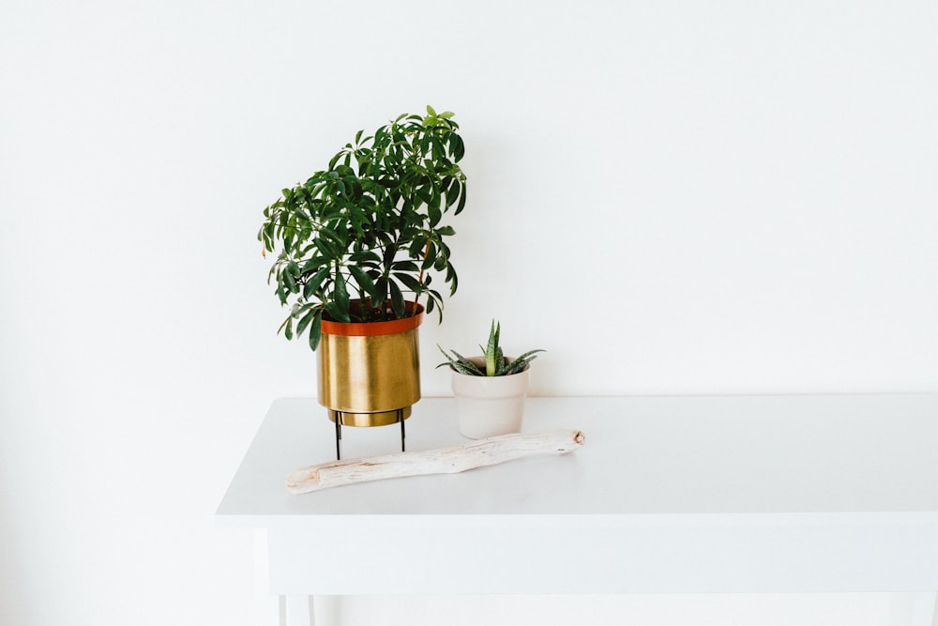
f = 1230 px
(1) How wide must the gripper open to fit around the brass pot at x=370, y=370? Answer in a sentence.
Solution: The real-world width of the brass pot at x=370, y=370 is close to 0.5 ft.
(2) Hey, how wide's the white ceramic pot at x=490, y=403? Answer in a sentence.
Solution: The breadth of the white ceramic pot at x=490, y=403 is about 0.4 ft.
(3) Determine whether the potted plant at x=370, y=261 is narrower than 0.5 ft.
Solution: no
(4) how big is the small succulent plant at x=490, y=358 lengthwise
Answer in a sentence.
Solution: Measured end to end, the small succulent plant at x=490, y=358 is approximately 0.5 ft.
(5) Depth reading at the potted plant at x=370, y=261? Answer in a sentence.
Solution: The camera is separated from the potted plant at x=370, y=261 by 6.1 ft.
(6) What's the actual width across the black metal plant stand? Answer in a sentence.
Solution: A gripper closing on the black metal plant stand needs an opening of about 0.3 ft.
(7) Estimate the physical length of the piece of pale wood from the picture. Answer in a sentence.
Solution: In real life, the piece of pale wood is about 1.4 ft long.
